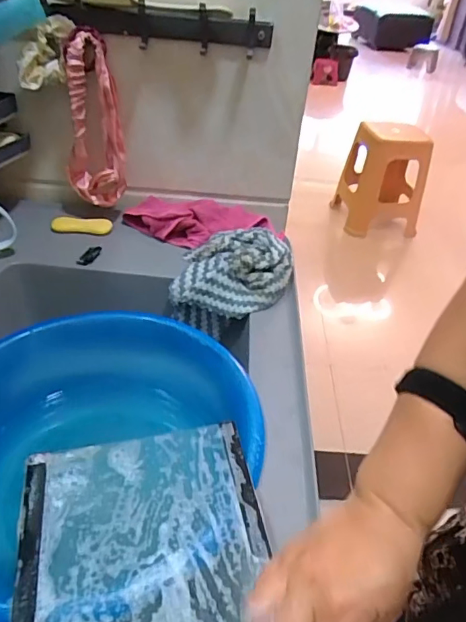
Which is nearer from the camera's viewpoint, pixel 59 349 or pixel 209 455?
pixel 209 455

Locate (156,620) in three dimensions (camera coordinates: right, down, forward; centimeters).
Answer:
(-5.2, 21.1, 35.2)

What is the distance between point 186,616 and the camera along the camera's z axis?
354 mm

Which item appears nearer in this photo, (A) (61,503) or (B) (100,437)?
(A) (61,503)

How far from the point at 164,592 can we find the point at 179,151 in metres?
0.574

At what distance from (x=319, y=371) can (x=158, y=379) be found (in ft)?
3.431

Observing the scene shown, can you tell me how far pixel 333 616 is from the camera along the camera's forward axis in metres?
0.297

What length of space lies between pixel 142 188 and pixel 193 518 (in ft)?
1.755

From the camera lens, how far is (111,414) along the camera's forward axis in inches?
24.75

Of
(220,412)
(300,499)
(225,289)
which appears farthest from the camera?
(225,289)

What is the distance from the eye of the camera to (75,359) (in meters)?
0.614

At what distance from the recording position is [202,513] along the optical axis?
41.2 centimetres

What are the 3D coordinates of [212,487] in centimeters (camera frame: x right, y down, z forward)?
(-1.8, 14.8, 42.9)

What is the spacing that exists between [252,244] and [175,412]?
24.0 cm

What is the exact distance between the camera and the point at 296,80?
67.0 centimetres

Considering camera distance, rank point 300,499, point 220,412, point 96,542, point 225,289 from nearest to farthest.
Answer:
point 96,542, point 300,499, point 220,412, point 225,289

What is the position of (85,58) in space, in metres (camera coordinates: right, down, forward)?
(-0.190, -0.324, 0.640)

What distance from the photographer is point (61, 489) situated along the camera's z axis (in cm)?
42.6

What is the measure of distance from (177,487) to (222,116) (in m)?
0.504

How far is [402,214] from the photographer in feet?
7.310

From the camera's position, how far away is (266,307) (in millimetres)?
645

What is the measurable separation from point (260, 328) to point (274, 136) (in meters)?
0.284
